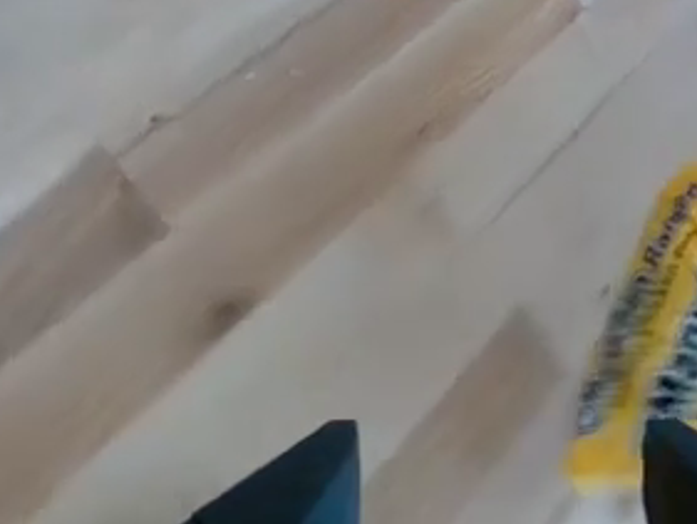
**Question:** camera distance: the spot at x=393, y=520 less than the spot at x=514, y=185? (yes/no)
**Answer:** yes

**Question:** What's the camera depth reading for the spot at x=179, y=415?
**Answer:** 302 millimeters

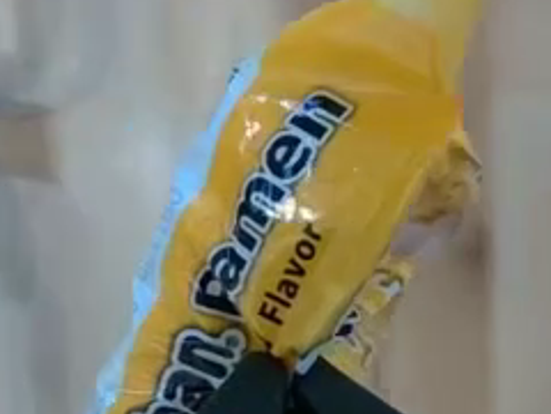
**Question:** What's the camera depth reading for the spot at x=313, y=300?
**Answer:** 95 millimeters

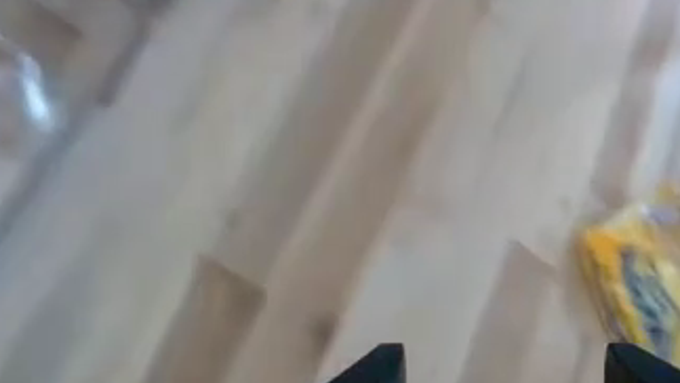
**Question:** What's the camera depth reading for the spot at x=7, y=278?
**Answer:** 300 millimeters

